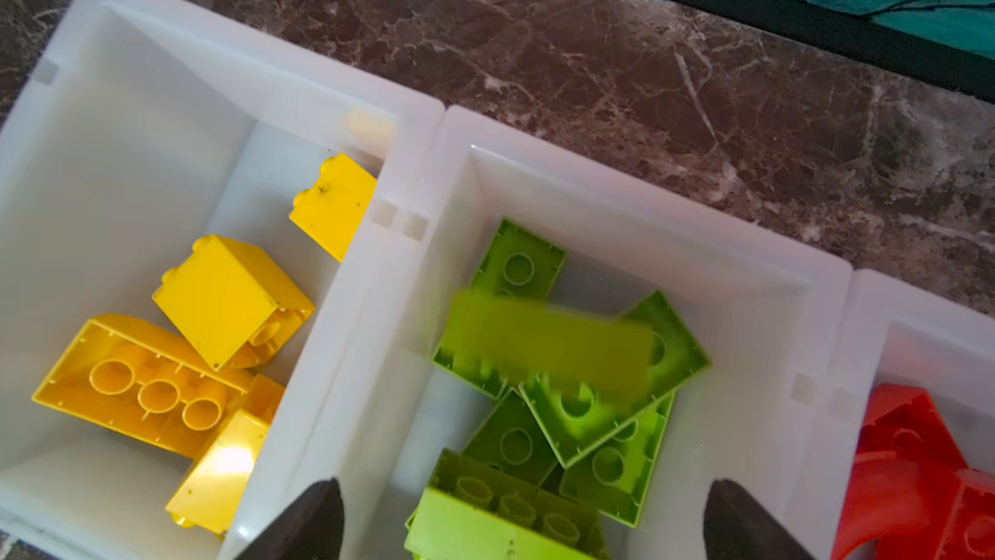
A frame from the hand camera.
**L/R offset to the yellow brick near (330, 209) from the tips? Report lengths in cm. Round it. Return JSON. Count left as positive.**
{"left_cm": 7}

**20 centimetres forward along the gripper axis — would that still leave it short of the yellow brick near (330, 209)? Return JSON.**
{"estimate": false}

